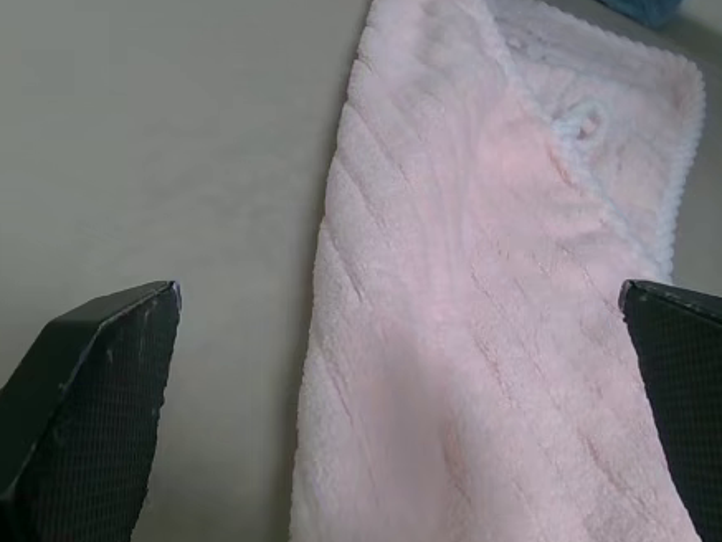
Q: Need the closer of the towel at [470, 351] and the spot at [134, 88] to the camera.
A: The towel at [470, 351]
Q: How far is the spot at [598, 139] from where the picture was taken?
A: 11.8 inches
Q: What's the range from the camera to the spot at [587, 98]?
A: 12.8 inches
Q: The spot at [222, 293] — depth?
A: 6.8 inches
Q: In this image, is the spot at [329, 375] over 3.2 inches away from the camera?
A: Yep
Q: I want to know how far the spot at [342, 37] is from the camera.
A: 11.3 inches
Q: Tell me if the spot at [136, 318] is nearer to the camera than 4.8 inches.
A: Yep
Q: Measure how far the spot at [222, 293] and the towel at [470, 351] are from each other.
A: 2.8 inches
